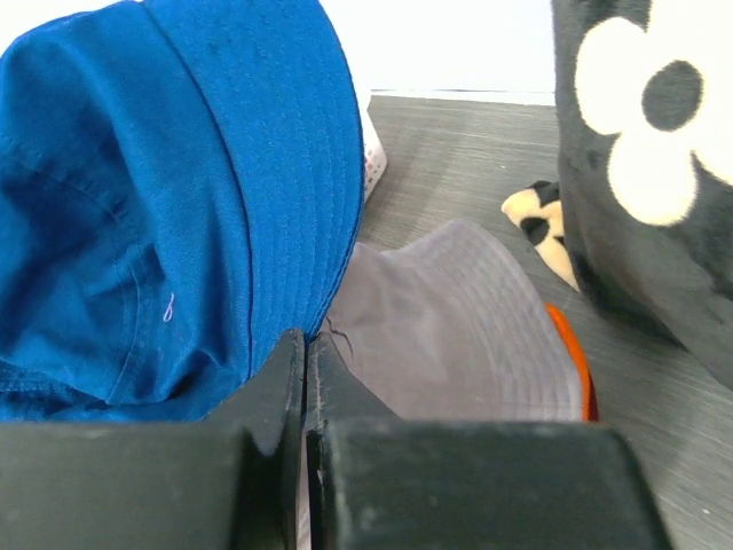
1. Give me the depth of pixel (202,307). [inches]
5.9 in
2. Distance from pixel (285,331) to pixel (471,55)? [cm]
47.9 cm
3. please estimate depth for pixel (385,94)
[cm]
66.4 cm
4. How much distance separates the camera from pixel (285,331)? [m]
0.139 m
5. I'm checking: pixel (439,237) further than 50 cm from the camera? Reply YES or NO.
NO
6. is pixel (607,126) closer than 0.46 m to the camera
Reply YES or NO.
YES
